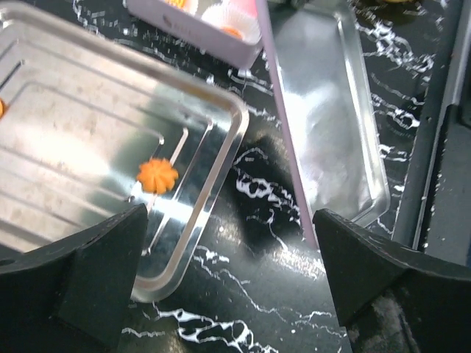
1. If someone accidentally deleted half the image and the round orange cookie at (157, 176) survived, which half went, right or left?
right
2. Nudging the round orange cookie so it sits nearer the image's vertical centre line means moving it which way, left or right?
right
